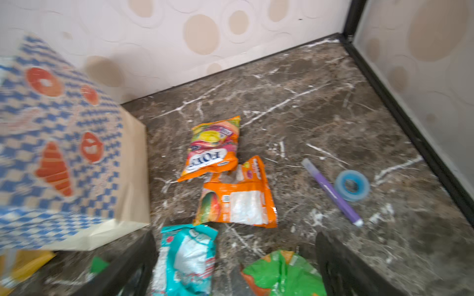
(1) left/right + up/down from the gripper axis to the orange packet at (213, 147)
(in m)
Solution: The in-plane displacement from the gripper axis to the orange packet at (213, 147) amounts to 0.055 metres left and 0.084 metres down.
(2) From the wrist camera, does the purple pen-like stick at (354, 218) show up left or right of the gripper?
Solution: Should be right.
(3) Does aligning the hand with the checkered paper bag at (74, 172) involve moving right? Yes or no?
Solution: No
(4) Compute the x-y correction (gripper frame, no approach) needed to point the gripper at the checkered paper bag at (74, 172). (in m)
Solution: The in-plane displacement from the gripper axis to the checkered paper bag at (74, 172) amounts to 0.246 metres left and 0.056 metres down.
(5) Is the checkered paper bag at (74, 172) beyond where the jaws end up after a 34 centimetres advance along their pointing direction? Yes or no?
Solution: No
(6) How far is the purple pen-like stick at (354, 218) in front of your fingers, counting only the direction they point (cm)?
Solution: Close to 13.5 centimetres.
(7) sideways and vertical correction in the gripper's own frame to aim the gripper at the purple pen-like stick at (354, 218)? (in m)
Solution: The gripper should go 0.195 metres right and 0.134 metres down.
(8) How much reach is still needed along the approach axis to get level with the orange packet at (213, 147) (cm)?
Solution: Looks like 27.8 centimetres.
